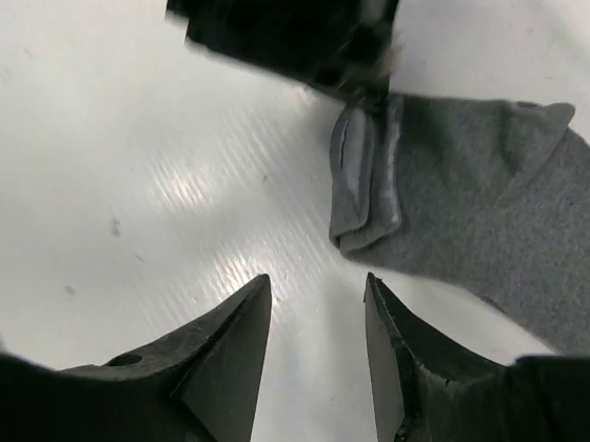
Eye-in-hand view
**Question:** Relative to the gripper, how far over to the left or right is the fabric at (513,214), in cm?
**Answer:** My estimate is 9.2 cm to the right.

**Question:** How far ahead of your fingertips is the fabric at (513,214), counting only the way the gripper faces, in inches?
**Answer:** About 2.1 in.

